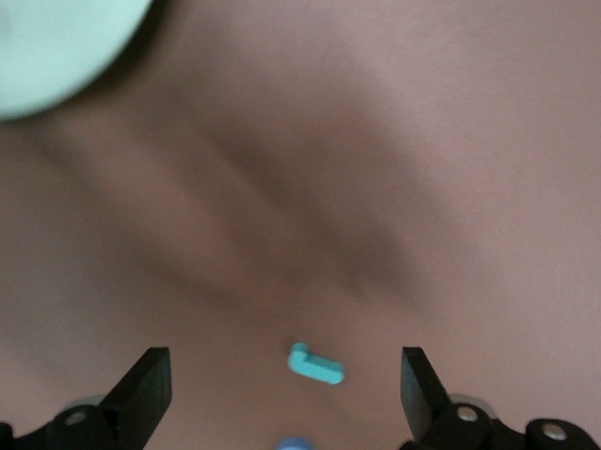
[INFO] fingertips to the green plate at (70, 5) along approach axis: 2.7cm
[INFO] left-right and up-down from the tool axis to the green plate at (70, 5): Left: 9.7cm, then up: 14.8cm
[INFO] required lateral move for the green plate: Left
